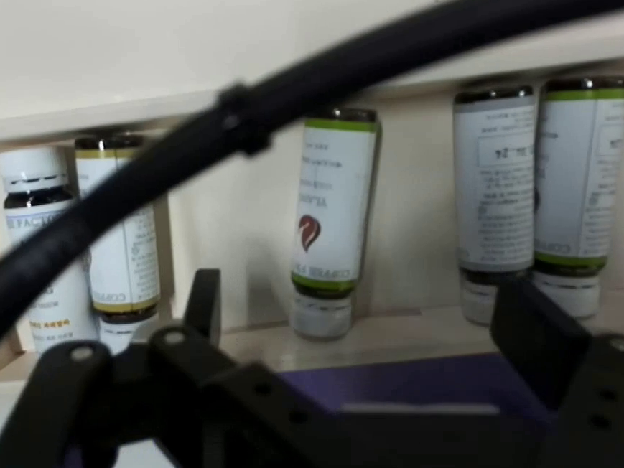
### Please report the distance between the lens and the point at column 210, row 24. Report lengths in cm. Roughly is fine.
18 cm.

### Distance from the point at column 428, row 427 to the point at column 558, row 146 (cm)? Roughly is fine.
12 cm.

### Between the point at column 497, row 88 and the point at column 428, row 427, which is nearer the lens?
The point at column 428, row 427.

### Does the point at column 109, row 291 sit beyond the 10 cm mark from the camera? Yes or no?
Yes.

### At what distance from the camera does the point at column 558, row 146 appear (cm)? Roughly is fine.
18 cm.

### How far does the point at column 128, row 44 lie from the point of view of this shot (cm)? Roughly is fine.
18 cm.

### Camera distance of the point at column 592, row 179 (cm)? Roughly is fine.
18 cm.

